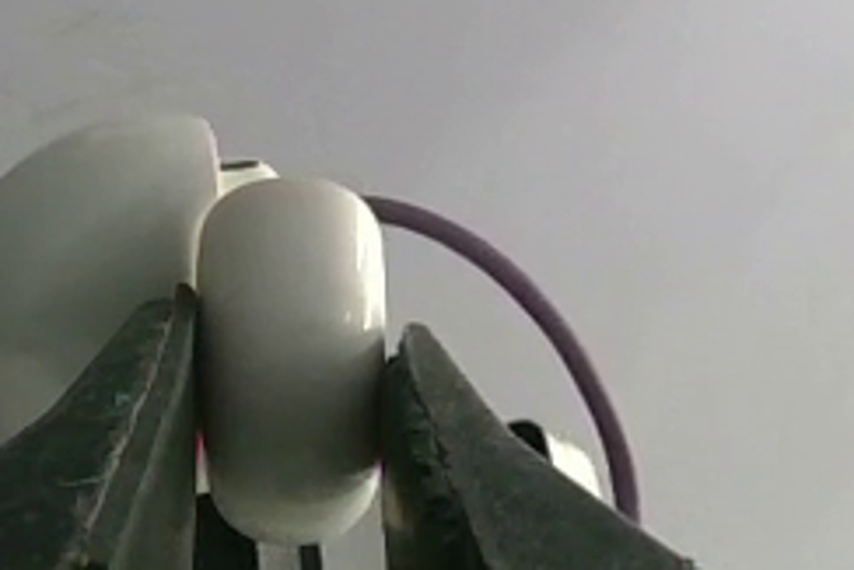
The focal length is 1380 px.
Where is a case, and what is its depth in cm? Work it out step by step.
Location: (260, 316)
Opposite edges: (292, 176), (292, 543)
Apparent size = 543 − 176 = 367 px
True size ≈ 3.9 cm
Depth = focal length × true size / apparent size = 1380 × 3.9 / 367 = 14.7 cm
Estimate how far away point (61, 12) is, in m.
0.725
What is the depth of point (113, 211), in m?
0.156
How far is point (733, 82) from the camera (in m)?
0.785
